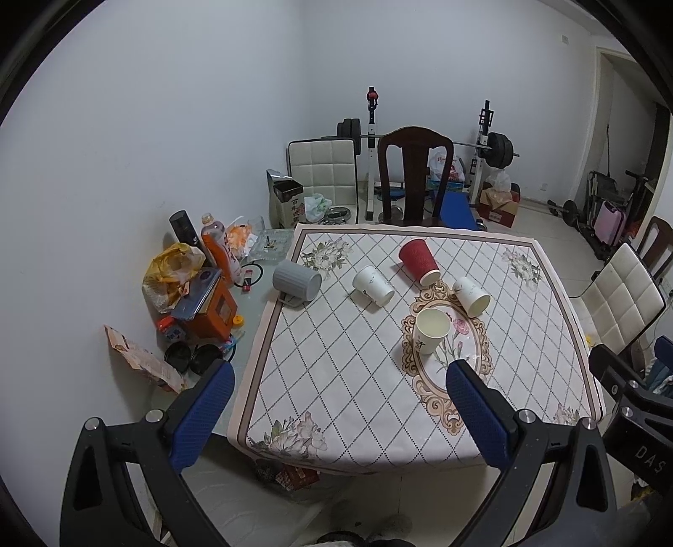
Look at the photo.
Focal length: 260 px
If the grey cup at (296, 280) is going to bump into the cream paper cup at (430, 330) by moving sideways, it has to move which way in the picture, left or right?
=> right
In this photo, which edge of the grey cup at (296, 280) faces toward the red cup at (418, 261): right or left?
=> right
